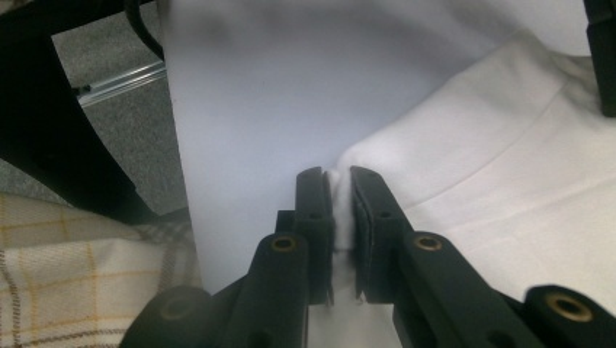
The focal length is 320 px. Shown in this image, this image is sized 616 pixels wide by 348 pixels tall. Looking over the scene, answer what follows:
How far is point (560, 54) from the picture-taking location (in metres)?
0.126

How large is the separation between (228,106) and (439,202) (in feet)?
0.291

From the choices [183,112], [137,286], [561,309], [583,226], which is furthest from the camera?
[137,286]

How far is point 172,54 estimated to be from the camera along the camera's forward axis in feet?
0.531

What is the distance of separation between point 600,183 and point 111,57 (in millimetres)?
1470

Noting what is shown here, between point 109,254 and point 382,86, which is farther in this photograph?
point 109,254

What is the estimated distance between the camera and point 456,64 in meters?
0.131

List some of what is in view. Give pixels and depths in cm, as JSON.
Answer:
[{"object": "plaid sleeve", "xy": [71, 276], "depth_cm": 19.2}]

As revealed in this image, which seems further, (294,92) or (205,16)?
(205,16)

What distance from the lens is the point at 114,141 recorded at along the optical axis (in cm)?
102.5

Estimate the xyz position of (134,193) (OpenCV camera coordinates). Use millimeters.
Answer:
(-183, 21, 331)

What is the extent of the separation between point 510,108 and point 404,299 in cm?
8.3

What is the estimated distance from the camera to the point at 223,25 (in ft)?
0.540

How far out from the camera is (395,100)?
123mm

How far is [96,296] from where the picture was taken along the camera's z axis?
195 mm

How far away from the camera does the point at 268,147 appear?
0.115 meters

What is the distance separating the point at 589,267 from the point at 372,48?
4.37 inches

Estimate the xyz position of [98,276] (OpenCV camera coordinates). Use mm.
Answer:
(-132, 65, 197)
